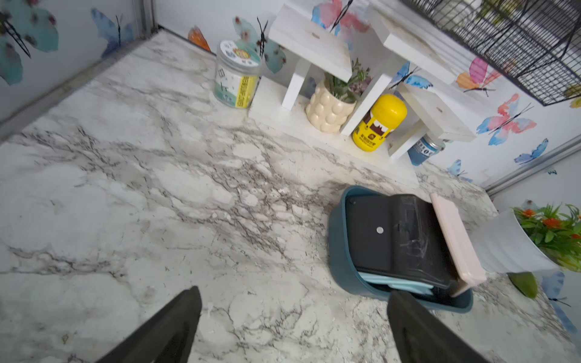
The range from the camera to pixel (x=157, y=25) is 0.485 metres.
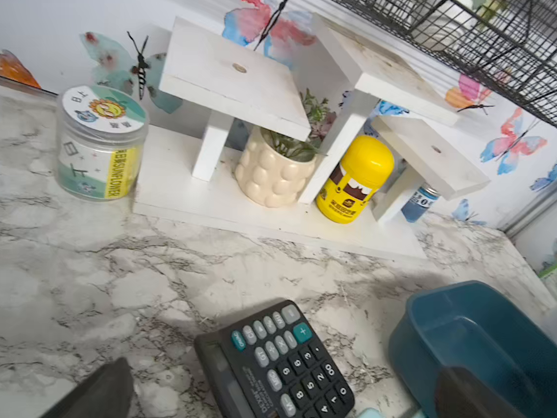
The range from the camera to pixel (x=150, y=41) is 0.433 metres.
